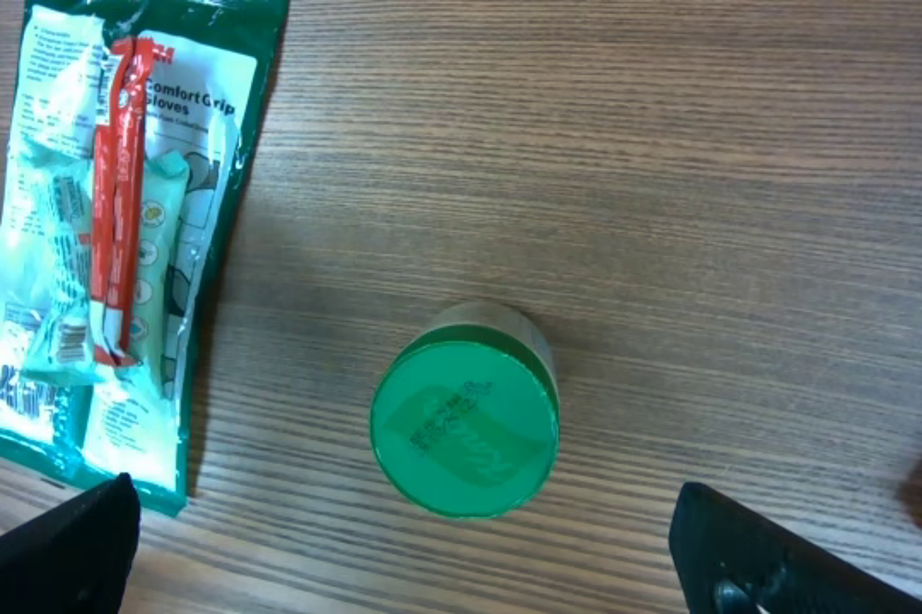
the barcode at column 74, row 331 L/R = left
distance, fingertips to the green packet at column 81, row 428 = 29.4 cm
